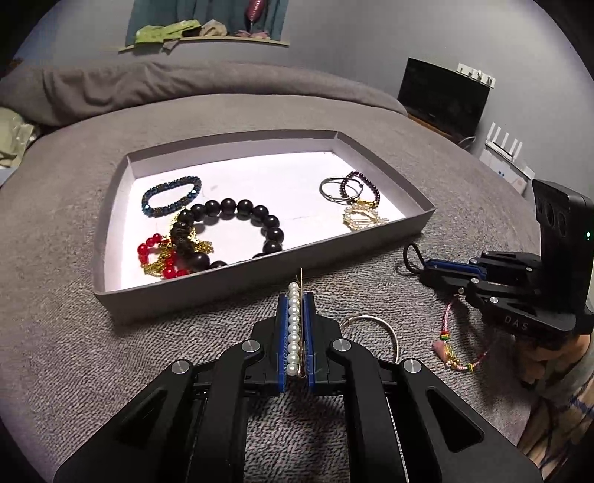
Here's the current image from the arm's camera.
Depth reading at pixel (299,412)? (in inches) ~4 inches.
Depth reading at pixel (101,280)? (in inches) ~4 inches.
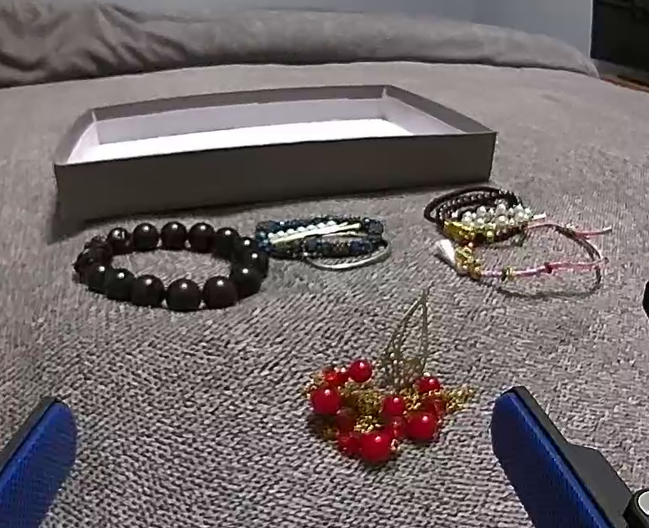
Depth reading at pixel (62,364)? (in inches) ~6 inches.
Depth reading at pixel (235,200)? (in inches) ~12 inches.
